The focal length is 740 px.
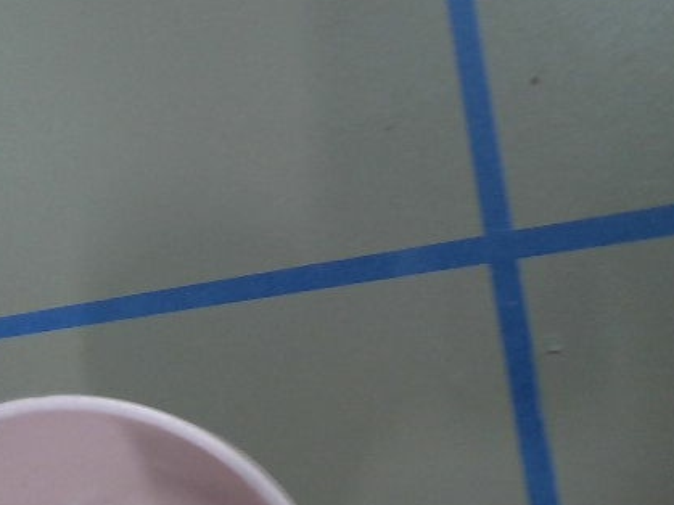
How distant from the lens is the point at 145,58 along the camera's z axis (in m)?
0.308

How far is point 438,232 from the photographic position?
0.863 ft

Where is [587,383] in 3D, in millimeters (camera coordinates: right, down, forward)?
(81, 42, 243)

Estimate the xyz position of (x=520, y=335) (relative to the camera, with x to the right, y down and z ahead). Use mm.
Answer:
(61, 28, 252)

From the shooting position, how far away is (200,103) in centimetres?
29.8

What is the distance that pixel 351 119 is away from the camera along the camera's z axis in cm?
27.8

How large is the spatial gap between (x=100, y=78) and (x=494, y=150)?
167 millimetres

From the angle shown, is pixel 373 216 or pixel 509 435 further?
pixel 373 216

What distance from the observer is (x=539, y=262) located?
0.253m

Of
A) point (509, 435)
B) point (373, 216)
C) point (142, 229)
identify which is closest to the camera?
point (509, 435)

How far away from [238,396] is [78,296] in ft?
0.276

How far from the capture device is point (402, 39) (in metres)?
0.275

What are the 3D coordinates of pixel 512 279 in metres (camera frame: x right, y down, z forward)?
(0.059, 0.009, 0.255)

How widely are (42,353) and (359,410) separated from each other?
0.460 feet

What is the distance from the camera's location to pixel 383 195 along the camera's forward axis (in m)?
0.271

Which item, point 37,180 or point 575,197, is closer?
point 575,197

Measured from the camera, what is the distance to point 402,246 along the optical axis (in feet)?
0.874

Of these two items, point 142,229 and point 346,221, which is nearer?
point 346,221

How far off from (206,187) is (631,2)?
0.534 feet

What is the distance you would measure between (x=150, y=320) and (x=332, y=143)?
101 millimetres

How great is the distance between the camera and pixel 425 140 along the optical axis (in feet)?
0.881

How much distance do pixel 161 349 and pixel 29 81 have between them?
0.137 meters

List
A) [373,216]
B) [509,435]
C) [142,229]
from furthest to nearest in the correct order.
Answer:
[142,229] > [373,216] > [509,435]
